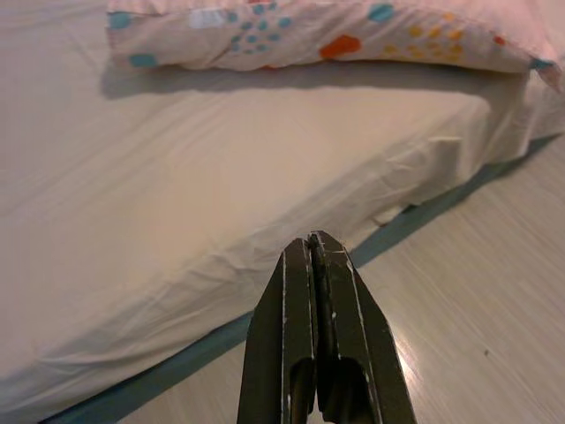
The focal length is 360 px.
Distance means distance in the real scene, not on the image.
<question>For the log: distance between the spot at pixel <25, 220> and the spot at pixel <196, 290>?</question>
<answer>26.8 centimetres.</answer>
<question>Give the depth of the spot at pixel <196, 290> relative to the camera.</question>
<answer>48.8 centimetres.</answer>
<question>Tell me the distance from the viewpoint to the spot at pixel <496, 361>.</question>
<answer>76.4 centimetres.</answer>
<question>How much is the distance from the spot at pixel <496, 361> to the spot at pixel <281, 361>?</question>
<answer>88.2 centimetres.</answer>
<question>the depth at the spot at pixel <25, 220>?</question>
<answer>50.9 centimetres.</answer>
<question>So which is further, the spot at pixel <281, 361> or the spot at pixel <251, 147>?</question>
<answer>The spot at pixel <251, 147>.</answer>
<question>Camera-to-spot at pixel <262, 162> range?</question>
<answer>52.6 centimetres.</answer>
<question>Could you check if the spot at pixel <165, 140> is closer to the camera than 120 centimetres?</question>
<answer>Yep.</answer>
